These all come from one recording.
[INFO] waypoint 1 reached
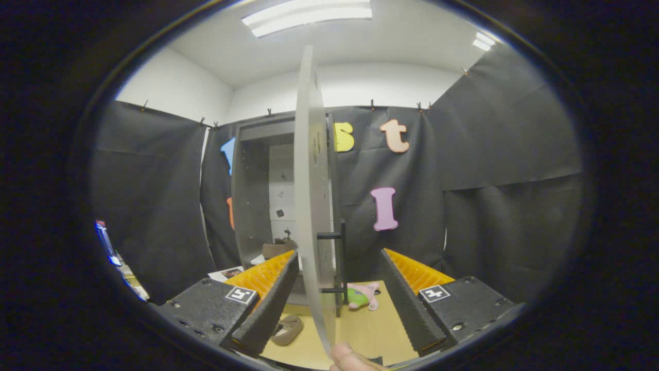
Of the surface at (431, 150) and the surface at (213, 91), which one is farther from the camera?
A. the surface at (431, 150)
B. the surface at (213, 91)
B. the surface at (213, 91)

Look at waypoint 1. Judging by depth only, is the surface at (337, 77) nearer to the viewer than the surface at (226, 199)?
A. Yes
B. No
B. No

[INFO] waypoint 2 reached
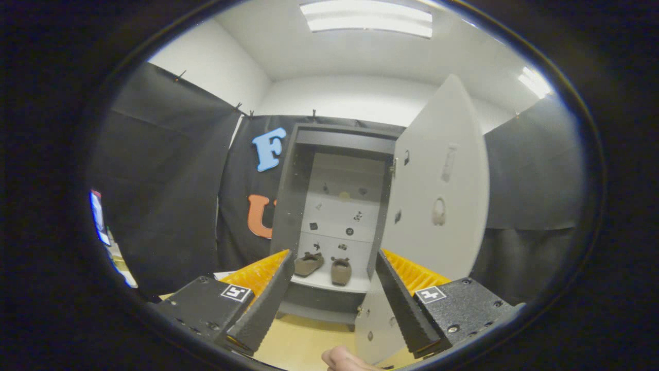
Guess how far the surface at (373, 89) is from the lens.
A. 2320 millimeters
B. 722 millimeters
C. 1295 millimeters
C. 1295 millimeters

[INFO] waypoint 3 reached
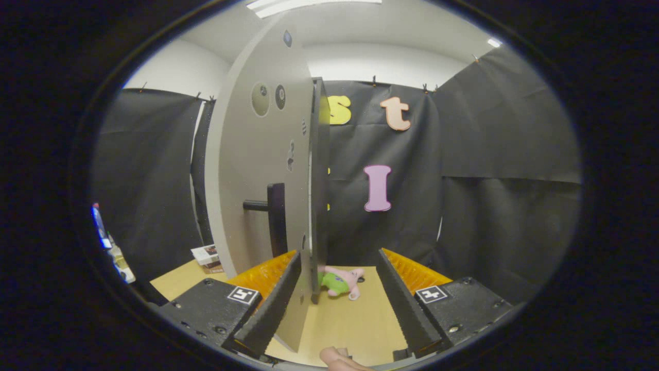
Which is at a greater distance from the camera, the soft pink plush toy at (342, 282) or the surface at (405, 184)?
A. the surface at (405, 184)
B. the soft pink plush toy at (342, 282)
A. the surface at (405, 184)

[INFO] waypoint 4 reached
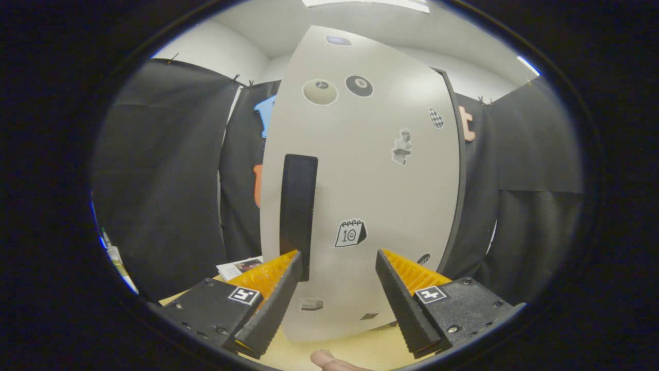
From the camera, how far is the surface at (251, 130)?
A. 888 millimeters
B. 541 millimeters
A. 888 millimeters

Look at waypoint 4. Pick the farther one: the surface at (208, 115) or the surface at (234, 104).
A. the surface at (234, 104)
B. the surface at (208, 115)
A. the surface at (234, 104)

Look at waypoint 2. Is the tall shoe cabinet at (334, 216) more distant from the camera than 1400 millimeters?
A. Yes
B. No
B. No

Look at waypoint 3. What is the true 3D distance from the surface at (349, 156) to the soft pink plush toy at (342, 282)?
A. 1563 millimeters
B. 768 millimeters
B. 768 millimeters

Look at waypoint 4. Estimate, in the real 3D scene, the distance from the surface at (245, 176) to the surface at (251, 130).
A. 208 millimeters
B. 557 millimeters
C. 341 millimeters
C. 341 millimeters

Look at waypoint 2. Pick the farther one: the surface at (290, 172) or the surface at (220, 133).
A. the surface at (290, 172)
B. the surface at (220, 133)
B. the surface at (220, 133)

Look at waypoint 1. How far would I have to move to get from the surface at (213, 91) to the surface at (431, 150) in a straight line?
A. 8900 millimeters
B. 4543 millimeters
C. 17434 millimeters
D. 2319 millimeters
D. 2319 millimeters

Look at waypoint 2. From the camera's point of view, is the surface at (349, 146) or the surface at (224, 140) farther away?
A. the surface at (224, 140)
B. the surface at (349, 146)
A. the surface at (224, 140)

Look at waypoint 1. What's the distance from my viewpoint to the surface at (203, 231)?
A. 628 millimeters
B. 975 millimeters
B. 975 millimeters

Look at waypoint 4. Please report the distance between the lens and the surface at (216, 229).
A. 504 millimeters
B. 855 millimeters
B. 855 millimeters

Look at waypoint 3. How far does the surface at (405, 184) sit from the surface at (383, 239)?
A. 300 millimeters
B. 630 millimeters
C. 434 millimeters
C. 434 millimeters

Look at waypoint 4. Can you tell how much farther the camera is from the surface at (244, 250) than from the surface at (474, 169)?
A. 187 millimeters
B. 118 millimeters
A. 187 millimeters

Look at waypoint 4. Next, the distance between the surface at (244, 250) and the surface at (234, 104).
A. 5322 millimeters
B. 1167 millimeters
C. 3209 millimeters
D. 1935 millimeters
B. 1167 millimeters

